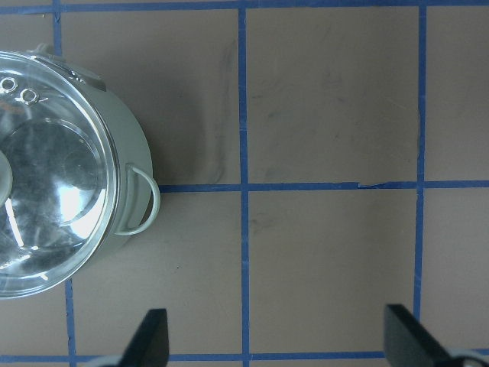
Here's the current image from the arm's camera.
The lateral and vertical move bringing the gripper in line with the lid seen at column 58, row 167 is 0.223 m to the left and 0.054 m up.
Projected onto the approach axis, the distance from the fingertips to the lid seen at column 58, row 167 comes to 0.241 m.
